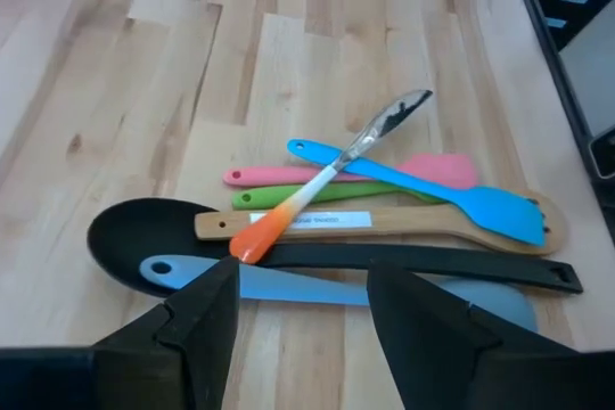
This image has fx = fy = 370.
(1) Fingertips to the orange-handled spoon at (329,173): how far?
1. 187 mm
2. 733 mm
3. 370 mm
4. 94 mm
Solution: 1
